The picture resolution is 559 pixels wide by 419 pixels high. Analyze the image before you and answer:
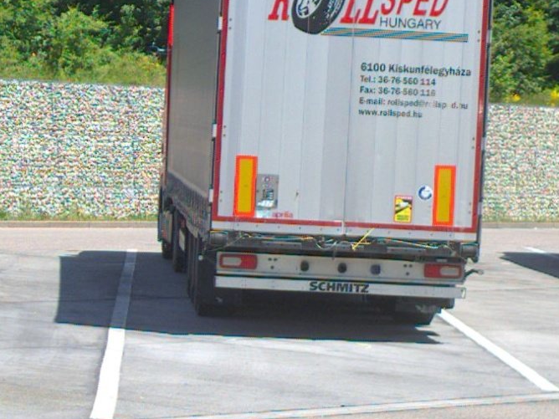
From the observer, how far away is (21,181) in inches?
2098

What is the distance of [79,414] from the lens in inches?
761

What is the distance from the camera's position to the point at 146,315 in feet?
94.5

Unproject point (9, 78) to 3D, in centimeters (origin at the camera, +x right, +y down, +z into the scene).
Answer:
(-503, -244, 5333)

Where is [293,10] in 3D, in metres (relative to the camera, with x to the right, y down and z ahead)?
(0.13, -1.83, 26.58)

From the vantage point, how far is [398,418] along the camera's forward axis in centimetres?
1952

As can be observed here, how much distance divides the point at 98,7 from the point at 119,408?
3845 centimetres

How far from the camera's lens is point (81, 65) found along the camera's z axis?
5791 centimetres

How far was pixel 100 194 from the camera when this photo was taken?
54530 millimetres

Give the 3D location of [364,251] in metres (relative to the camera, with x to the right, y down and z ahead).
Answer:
(0.89, 0.44, 30.21)

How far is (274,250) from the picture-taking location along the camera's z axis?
28.7 m

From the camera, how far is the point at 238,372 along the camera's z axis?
902 inches

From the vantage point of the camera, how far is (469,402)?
21.2 meters
